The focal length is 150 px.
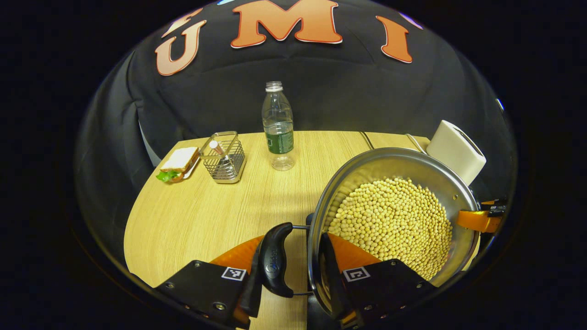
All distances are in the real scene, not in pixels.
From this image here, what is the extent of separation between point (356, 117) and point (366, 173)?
43.7cm

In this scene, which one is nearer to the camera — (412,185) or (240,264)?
(240,264)

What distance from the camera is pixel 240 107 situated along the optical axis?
52.0 cm

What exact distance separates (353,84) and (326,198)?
50.6 centimetres

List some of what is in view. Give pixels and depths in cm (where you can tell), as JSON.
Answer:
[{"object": "water bottle", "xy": [277, 126]}, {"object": "wire basket", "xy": [223, 158]}, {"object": "steel pot", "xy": [394, 215], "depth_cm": 16.9}, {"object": "sandwich", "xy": [176, 162]}, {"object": "wooden table", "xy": [197, 219]}]

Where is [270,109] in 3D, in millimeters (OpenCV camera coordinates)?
(-48, -138, 280)

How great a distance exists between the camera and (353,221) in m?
0.166

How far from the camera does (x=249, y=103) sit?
0.506 metres

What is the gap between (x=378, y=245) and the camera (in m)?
0.140

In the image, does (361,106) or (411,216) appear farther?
(361,106)

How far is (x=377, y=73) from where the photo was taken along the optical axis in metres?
0.367

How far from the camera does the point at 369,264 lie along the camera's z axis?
0.217ft

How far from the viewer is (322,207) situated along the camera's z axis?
0.130 metres

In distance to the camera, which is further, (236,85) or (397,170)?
(236,85)

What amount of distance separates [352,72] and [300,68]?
0.186 meters

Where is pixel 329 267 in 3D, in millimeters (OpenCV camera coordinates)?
(23, 73, 71)

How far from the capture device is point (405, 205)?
0.576 ft

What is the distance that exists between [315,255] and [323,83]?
1.782ft
